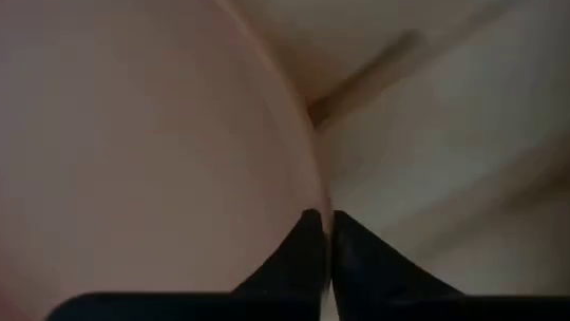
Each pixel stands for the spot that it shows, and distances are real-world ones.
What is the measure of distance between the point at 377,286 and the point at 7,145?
15.8 cm

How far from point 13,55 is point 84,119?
0.03 metres

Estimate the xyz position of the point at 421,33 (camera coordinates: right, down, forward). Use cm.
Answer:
(4.0, -3.7, 9.8)

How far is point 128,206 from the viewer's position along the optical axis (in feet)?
0.47

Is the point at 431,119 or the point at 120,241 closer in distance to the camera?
the point at 431,119

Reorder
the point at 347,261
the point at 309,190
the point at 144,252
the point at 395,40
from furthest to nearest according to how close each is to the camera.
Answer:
the point at 144,252, the point at 309,190, the point at 395,40, the point at 347,261

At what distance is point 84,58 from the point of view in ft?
0.40

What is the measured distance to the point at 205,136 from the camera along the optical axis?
12.5cm

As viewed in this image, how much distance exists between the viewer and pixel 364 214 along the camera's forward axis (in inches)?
4.87

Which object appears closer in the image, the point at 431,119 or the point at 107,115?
the point at 431,119

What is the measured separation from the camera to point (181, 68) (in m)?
0.12

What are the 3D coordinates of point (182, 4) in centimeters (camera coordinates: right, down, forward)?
(-3.1, -4.8, 10.7)

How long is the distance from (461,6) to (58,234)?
0.18 metres

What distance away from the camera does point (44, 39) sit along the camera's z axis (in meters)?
0.12

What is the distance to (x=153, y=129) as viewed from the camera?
0.13 meters

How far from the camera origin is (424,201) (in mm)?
119

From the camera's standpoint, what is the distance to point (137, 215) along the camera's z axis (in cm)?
14.5

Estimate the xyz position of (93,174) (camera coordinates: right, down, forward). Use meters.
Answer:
(-0.078, 0.006, 0.142)

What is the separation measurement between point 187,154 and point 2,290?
13.5 cm

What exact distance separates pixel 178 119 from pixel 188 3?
0.127ft

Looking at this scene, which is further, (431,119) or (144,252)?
(144,252)

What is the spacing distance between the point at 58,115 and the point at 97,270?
7.4 centimetres

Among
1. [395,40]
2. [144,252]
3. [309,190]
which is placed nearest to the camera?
[395,40]
